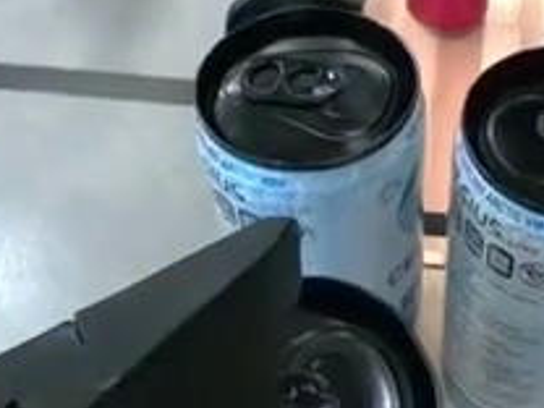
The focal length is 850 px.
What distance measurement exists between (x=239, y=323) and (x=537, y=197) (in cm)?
10.8

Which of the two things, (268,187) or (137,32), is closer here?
(268,187)

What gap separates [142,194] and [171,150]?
0.114m

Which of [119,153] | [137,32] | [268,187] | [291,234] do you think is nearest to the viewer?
[291,234]

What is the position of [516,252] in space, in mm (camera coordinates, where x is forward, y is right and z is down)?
(190, 55, 12)

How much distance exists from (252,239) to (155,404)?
0.028 metres

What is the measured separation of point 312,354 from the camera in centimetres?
16.7

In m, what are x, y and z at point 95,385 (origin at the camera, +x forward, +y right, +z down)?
(0.070, -0.012, 0.013)

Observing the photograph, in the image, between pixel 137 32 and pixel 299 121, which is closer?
pixel 299 121

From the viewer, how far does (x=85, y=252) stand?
1.635 metres

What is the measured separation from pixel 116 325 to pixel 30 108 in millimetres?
1860

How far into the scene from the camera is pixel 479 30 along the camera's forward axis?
643mm

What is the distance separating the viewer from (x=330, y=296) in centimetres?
17.2

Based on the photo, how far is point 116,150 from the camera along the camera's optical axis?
69.82 inches

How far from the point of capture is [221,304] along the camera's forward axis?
87mm

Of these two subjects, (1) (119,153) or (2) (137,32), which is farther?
(2) (137,32)

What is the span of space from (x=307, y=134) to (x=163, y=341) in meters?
0.128

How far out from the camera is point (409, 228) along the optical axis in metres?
0.227

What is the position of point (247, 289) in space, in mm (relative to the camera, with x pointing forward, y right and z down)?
(93, -2, 9)

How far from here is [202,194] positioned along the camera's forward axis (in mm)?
1678

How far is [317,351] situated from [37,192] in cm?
162.3

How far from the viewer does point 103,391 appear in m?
0.070

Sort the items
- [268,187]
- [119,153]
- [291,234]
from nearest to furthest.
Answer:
[291,234]
[268,187]
[119,153]
